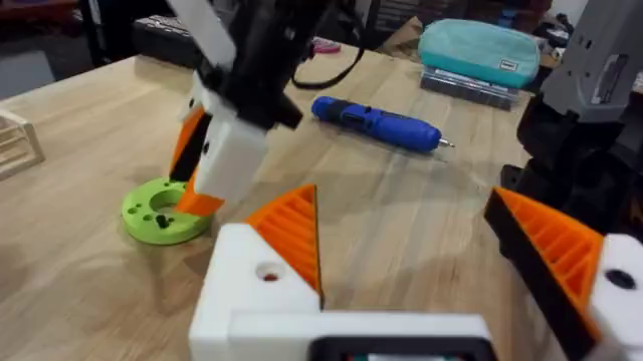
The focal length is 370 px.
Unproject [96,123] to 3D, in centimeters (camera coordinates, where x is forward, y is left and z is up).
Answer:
(51.2, 31.1, 8.5)

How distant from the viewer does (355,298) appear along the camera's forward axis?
338 mm

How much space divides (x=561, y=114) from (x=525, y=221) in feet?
0.862

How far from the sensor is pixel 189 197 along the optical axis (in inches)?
11.02

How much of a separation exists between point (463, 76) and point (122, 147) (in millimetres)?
659

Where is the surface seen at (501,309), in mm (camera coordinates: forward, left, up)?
(350, -175, -120)

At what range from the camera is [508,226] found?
0.510 feet

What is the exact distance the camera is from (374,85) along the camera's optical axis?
75.6 cm

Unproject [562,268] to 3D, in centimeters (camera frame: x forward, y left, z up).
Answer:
(12.7, -8.4, -2.9)

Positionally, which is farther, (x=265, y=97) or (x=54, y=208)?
(x=54, y=208)

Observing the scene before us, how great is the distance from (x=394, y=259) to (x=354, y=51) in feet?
2.207

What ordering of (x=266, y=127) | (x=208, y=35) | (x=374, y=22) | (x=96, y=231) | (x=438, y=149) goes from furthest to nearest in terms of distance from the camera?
(x=374, y=22)
(x=438, y=149)
(x=96, y=231)
(x=266, y=127)
(x=208, y=35)

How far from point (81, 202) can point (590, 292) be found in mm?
435

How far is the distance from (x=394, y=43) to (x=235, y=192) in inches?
53.38

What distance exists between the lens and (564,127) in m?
0.343

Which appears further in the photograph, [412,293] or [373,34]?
[373,34]

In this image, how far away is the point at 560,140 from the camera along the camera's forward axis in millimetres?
348

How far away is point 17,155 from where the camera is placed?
414 millimetres

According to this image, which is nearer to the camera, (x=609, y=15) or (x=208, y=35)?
(x=208, y=35)

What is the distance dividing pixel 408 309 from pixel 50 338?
0.290 meters

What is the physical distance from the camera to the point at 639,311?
4.05 inches

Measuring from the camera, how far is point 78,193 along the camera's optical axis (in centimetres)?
39.9

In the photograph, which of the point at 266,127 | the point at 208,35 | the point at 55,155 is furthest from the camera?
the point at 55,155
